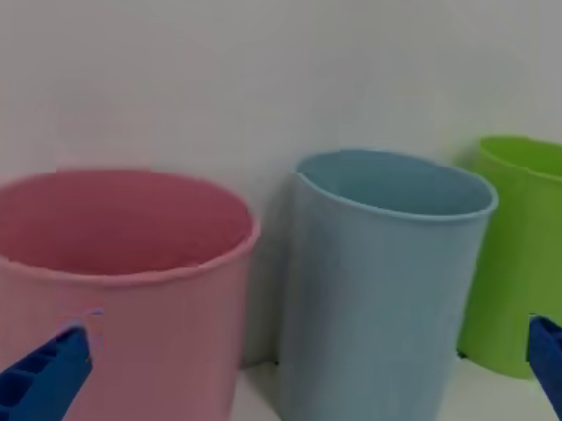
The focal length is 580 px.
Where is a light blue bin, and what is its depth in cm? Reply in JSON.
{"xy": [377, 306], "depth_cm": 42.9}
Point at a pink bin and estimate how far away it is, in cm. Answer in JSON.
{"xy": [108, 395], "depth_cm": 29.8}
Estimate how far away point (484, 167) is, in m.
0.590
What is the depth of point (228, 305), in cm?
32.7
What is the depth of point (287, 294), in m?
0.490
